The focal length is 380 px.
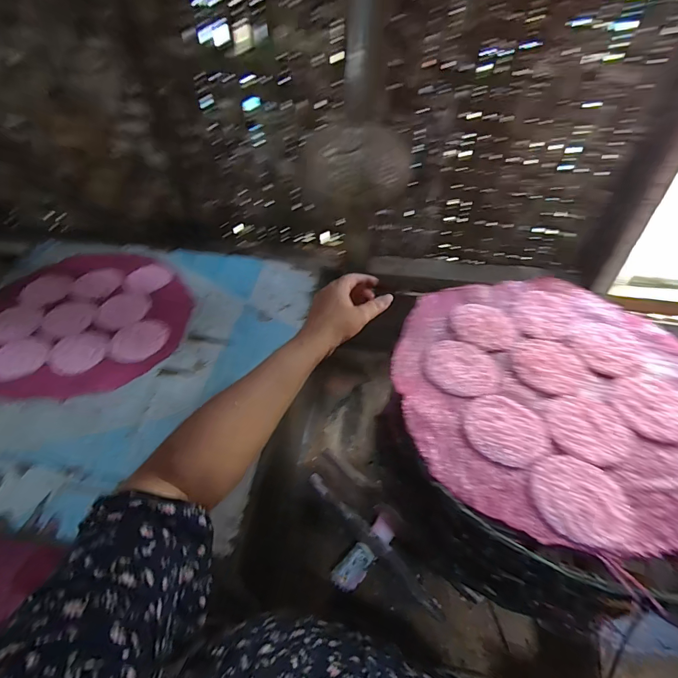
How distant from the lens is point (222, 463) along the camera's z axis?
338 millimetres

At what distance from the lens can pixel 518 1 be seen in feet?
1.891

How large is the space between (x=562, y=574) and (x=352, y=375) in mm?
546

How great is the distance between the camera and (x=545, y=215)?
2.641 feet

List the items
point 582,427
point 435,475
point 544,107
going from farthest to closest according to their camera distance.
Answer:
point 544,107 > point 582,427 > point 435,475

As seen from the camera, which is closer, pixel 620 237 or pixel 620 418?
pixel 620 418

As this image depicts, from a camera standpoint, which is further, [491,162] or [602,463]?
[491,162]

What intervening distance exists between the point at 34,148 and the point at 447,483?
119.6cm

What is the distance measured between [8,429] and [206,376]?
9.48 inches

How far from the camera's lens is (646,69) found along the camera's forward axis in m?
0.604

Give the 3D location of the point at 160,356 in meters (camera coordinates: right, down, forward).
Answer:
(-0.271, 0.026, 0.571)

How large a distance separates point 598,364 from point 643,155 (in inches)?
18.57

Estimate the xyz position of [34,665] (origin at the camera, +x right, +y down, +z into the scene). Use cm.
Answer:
(-14.1, 15.1, 17.5)

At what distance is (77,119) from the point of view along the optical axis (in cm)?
82.1

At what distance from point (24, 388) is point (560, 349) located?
27.84 inches

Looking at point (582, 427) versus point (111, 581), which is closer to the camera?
point (111, 581)

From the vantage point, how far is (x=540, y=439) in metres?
0.376

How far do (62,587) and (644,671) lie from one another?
0.717 metres

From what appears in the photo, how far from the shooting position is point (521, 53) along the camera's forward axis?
623mm

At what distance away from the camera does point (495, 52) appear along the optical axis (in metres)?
0.626

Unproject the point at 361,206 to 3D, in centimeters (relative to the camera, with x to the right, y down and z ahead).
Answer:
(3.7, -22.3, 63.2)

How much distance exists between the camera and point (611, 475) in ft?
1.160

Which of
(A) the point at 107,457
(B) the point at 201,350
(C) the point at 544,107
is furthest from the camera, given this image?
(C) the point at 544,107
